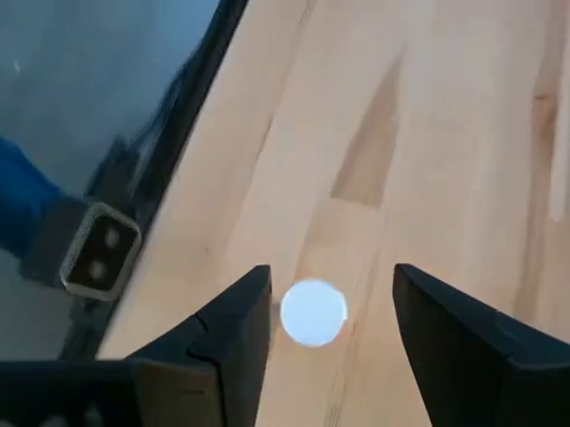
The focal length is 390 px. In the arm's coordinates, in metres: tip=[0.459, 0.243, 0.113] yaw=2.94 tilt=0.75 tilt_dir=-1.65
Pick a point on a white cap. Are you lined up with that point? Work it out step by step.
White cap: pixel (312, 311)
Spot straight below the gripper: (344, 322)
Gap right in the image ≈ -0.017 m
Gap up in the image ≈ 0.007 m
Image right, in the arm's axes = (cos(yaw), sin(yaw)) = (cos(2.94), sin(2.94)) = (-0.980, 0.200)
Image up, in the arm's axes = (-sin(yaw), cos(yaw)) = (-0.200, -0.980)
Move = gap right × image right + gap up × image up = -0.017 × (-0.980, 0.200) + 0.007 × (-0.200, -0.980) = (0.015, -0.010) m
New position = tip + move = (0.459, 0.243) + (0.015, -0.010) = (0.474, 0.233) m
Length of the move = √(0.015² + (-0.010)²) = 0.018 m
Lined up (within 0.02 m)? 0.018 < 0.02, so yes
